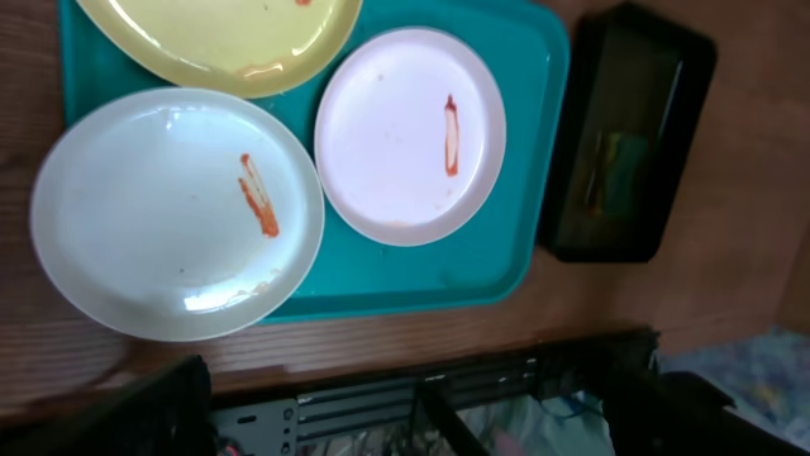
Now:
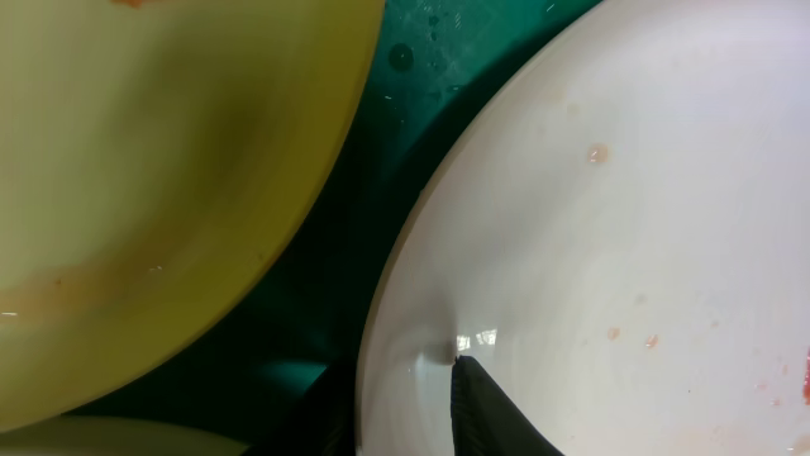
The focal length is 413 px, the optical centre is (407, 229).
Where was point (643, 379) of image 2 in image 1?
[409, 146]
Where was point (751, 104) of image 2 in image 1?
[439, 64]
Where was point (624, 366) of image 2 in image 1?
[404, 138]
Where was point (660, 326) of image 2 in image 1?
[415, 127]
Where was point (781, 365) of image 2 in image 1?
[453, 157]
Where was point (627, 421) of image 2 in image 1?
[404, 161]
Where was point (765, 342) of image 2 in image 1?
[447, 146]
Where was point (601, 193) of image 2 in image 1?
[399, 76]
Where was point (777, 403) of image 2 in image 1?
[452, 172]
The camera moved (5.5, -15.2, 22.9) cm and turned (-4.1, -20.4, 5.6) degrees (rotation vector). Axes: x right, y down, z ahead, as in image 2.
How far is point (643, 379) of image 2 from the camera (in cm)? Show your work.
Match in image 1: (409, 146)
Lens distortion: small
Without the rotation = (409, 146) rotated by (4.1, 20.4, -5.6) degrees = (553, 101)
Disparity in y = 101 - 379 = -278 px
Pixels from centre = 101 - 229 = -128 px
Depth = (focal length * move down - pixels from centre * move ahead) / disparity = (413 * (-15.2) - (-128) * 22.9) / (-278) = (-6277.6 - (-2931.2)) / (-278) = -3346.4 / (-278) = 12.0 cm
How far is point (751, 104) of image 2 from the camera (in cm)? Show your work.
Match in image 1: (439, 64)
Lens distortion: small
Without the rotation = (439, 64) rotated by (4.1, 20.4, -5.6) degrees = (581, 1)
Disparity in x = 581 - 751 = -170 px
Pixels from centre = 581 - 407 = 174 px
Depth = (focal length * move right - pixels from centre * move ahead) / disparity = (413 * 5.5 - 174 * 22.9) / (-170) = (2271.5 - 3984.6) / (-170) = -1713.1 / (-170) = 10.1 cm
